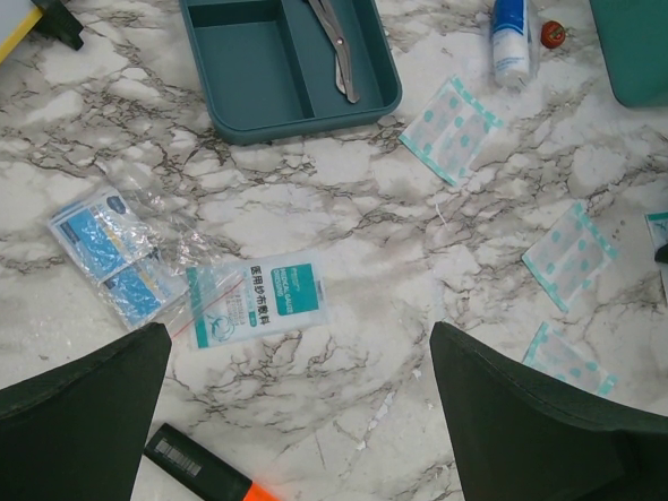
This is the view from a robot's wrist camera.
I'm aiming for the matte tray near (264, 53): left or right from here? In this image, the matte tray near (264, 53) sits on the gripper's left.
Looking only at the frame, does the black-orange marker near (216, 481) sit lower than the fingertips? Yes.
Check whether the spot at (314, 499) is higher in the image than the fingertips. No.
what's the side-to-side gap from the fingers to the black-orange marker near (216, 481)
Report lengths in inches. The left-right offset of the black-orange marker near (216, 481) with respect to the end effector is 2.4 in to the left.
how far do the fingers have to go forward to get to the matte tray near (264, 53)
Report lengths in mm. The forward distance from the fingertips along the approach axis to the matte tray near (264, 53) is 292 mm.
